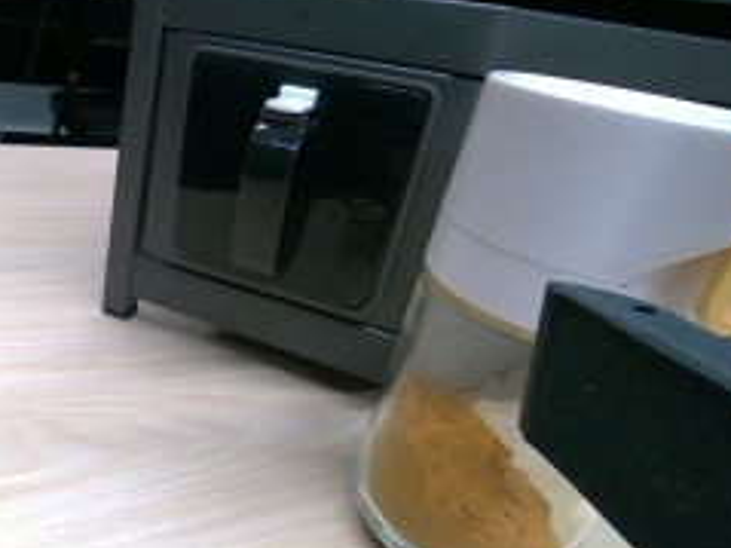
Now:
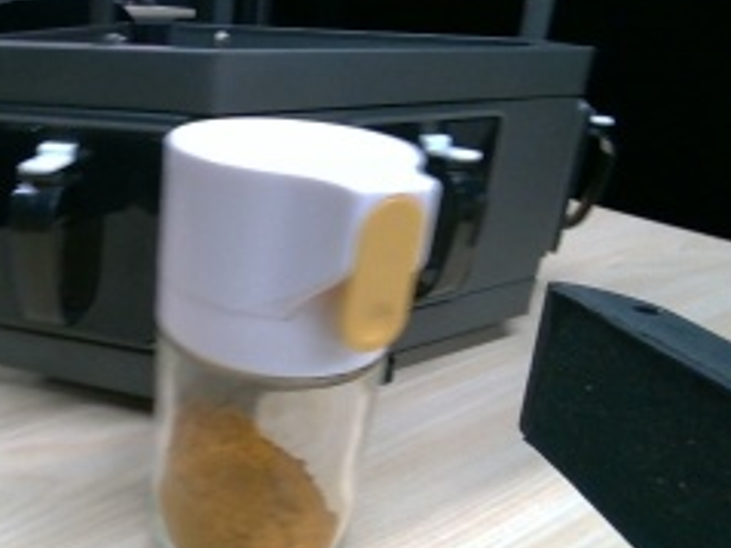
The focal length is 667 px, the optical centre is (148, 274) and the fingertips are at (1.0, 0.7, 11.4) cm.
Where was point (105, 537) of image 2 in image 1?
[297, 497]
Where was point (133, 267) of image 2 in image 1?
[339, 231]
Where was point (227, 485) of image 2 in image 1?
[455, 463]
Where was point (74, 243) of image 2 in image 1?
[293, 196]
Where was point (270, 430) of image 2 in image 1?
[488, 417]
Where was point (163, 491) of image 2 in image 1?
[377, 458]
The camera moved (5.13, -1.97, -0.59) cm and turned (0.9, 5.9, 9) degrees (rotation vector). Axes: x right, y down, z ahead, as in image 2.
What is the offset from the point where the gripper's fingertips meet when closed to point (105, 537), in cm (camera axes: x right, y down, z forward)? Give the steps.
Same point in image 1: (297, 497)
Lens distortion: small
With the camera's turn undone = (297, 497) rotated by (-0.9, -5.9, -9) degrees = (260, 484)
Parallax in x = 260 - 105 = 155 px
Pixels from centre = 260 - 148 = 112 px
Depth = (focal length * move right - pixels from centre * move ahead) / parallax = (667 * 5.13 - 112 * (-0.59)) / 155 = (3421.71 - (-66.08)) / 155 = 3487.79 / 155 = 22.5 cm
Right of the camera = (x - centre x) * depth / focal length = (105 - 148) * 22.5 / 667 = -1.5 cm
Down from the camera = (y - centre y) * depth / focal length = (537 - 274) * 22.5 / 667 = 8.9 cm
From the fingertips = (right, down, depth) - fingertips = (-1.5, 8.9, 22.5) - (1.0, 0.7, 11.4) = (-2.5, 8.2, 11.1) cm
Between the fingers? no
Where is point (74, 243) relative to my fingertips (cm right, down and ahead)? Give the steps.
Same point in image 1: (293, 196)
Lens distortion: small
With the camera's turn undone = (293, 196) rotated by (-0.9, -5.9, -9) degrees = (210, 192)
Parallax in x = 210 - 74 = 136 px
Pixels from centre = 210 - 148 = 62 px
Depth = (focal length * move right - pixels from centre * move ahead) / parallax = (667 * 5.13 - 62 * (-0.59)) / 136 = (3421.71 - (-36.58)) / 136 = 3458.29 / 136 = 25.4 cm
Right of the camera = (x - centre x) * depth / focal length = (74 - 148) * 25.4 / 667 = -2.8 cm
Down from the camera = (y - centre y) * depth / focal length = (243 - 274) * 25.4 / 667 = -1.2 cm
From the fingertips = (right, down, depth) - fingertips = (-2.8, -1.2, 25.4) - (1.0, 0.7, 11.4) = (-3.8, -1.9, 14.0) cm
Between the fingers? no
